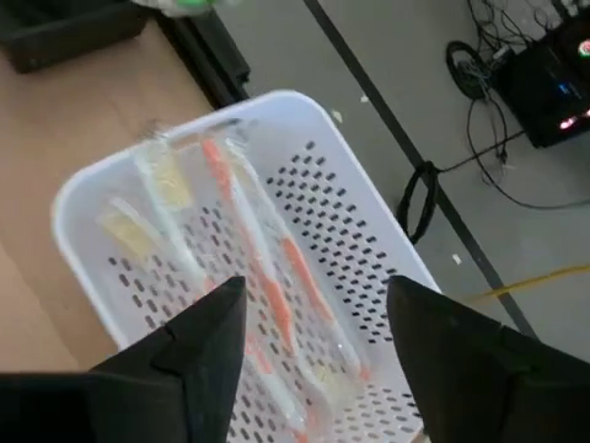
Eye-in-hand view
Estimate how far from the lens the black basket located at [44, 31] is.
roughly 20.2 cm
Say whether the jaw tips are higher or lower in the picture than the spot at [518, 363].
higher
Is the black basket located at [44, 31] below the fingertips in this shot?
no
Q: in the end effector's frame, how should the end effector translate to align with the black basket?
13.2 cm to the left / 7.8 cm up
